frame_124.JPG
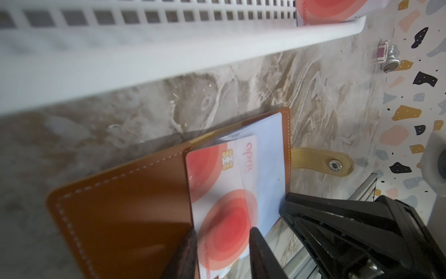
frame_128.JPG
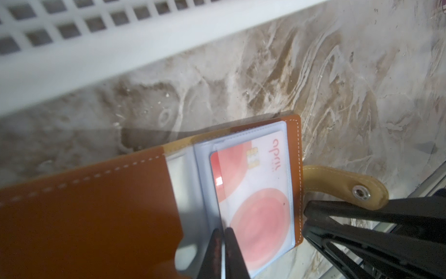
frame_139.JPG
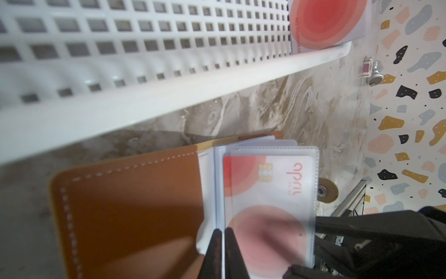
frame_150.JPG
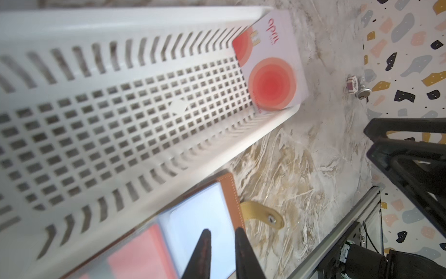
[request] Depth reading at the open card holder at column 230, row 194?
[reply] 7.0 inches
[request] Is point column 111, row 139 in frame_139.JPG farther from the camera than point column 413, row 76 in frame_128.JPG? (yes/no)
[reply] no
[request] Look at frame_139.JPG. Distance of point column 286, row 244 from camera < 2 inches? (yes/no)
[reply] no
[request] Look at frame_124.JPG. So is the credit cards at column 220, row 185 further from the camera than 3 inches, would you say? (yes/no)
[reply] yes
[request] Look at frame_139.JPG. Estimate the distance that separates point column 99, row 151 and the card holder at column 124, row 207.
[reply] 1.0 inches
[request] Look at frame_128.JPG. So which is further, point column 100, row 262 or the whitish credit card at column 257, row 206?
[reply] the whitish credit card at column 257, row 206
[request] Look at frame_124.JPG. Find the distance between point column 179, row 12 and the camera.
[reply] 3.3 inches
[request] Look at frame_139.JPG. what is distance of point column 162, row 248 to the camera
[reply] 3.3 inches
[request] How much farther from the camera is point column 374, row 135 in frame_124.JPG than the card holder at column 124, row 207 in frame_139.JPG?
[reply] 13.7 inches
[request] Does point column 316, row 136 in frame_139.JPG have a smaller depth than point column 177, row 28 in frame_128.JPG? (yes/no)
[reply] no
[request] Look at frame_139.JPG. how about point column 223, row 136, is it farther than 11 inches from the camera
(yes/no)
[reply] no
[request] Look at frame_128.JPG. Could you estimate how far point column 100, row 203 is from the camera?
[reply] 2.5 inches
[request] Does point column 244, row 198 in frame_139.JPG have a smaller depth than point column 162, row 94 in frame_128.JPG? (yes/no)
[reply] no
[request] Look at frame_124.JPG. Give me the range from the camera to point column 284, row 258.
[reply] 7.4 inches
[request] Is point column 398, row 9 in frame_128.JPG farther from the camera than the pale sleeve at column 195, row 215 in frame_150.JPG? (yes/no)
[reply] yes
